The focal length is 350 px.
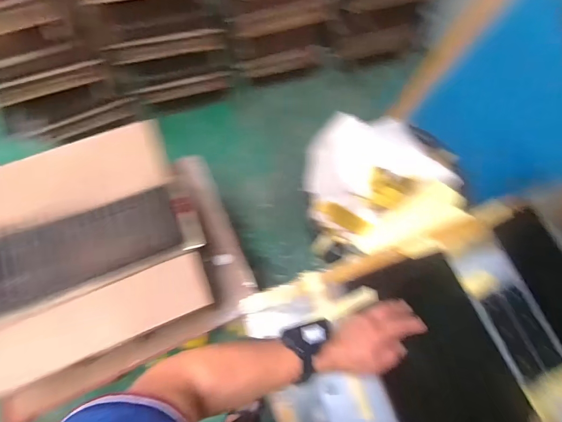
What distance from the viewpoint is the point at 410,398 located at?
2.306ft

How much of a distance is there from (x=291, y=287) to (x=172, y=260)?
274 millimetres

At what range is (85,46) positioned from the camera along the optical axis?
4.443 feet

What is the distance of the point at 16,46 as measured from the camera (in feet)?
4.141

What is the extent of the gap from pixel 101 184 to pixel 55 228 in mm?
307

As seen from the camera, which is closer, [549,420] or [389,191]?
[549,420]

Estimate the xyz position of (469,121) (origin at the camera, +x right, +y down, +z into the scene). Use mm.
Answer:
(763, -359, 1356)

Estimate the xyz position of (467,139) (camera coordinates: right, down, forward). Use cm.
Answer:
(77.2, -29.4, 138.7)

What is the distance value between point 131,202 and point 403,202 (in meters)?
0.681

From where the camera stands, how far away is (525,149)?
3.579ft

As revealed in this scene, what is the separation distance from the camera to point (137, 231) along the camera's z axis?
694 mm

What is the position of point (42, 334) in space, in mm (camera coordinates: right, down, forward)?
(-443, 231, 689)

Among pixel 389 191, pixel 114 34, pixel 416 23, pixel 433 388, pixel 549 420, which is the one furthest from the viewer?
pixel 416 23

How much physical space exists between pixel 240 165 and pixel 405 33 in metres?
1.027

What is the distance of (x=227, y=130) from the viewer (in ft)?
5.837

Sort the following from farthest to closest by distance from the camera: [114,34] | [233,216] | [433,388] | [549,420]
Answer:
[233,216]
[114,34]
[433,388]
[549,420]

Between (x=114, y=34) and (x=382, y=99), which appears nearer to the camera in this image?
(x=114, y=34)

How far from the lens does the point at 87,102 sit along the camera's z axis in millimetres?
1512

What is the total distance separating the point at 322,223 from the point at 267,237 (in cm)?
98.4

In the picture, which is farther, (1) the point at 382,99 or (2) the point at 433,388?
(1) the point at 382,99

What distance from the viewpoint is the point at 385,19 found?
5.219 feet

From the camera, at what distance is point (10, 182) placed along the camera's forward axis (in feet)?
2.866

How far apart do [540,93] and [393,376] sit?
921 millimetres
